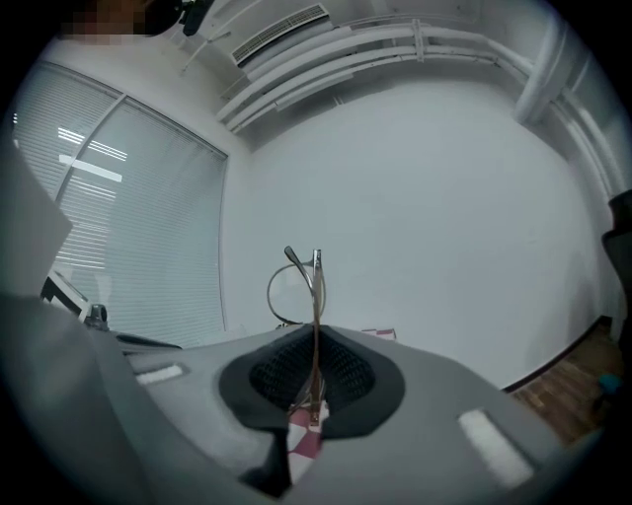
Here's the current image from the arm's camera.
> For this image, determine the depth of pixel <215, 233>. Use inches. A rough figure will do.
38 in.
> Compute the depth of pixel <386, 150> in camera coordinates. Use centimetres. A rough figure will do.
84 cm.
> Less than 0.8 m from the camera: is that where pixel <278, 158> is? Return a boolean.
False
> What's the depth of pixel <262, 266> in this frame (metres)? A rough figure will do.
1.13 m.
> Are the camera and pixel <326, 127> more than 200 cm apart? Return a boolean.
False
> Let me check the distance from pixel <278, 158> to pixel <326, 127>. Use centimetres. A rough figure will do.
51 cm.
